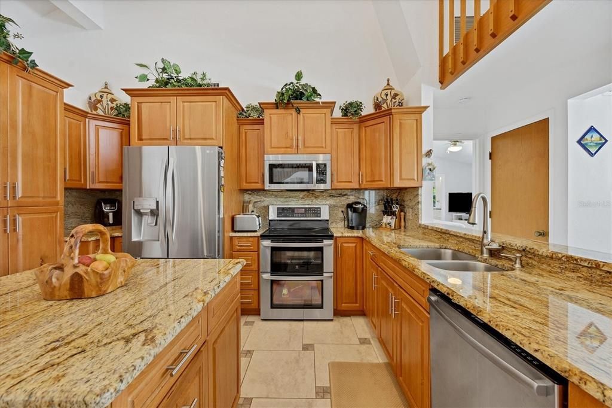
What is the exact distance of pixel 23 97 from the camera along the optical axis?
1.83 m

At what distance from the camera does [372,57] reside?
3.35m

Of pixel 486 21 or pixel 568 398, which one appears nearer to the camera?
pixel 568 398

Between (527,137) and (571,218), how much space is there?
990 mm

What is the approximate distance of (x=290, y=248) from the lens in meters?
2.75

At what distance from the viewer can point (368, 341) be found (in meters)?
2.36

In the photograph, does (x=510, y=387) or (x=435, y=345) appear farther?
(x=435, y=345)

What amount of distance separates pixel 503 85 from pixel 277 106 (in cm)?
251

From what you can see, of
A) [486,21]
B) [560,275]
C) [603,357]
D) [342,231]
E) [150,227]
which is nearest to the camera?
[603,357]

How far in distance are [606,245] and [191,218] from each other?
3633mm

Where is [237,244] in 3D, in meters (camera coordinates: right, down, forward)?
(-0.76, 0.45, 2.84)

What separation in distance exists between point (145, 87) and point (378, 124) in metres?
3.05

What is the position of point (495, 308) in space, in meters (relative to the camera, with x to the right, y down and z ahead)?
(0.66, 0.36, 0.89)

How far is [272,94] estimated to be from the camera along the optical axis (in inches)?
134

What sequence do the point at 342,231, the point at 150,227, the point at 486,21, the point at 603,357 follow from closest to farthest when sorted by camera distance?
the point at 603,357 → the point at 486,21 → the point at 150,227 → the point at 342,231

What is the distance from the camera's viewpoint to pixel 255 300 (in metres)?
2.83

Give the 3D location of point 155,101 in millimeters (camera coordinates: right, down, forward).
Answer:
(-1550, -1053, 2627)

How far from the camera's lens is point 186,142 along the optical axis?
262 centimetres

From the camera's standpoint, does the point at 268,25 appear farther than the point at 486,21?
Yes

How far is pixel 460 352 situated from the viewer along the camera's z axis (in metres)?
1.04

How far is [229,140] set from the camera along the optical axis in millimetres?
2848

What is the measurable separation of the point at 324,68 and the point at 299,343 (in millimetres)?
3256

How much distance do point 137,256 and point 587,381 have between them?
9.63 feet
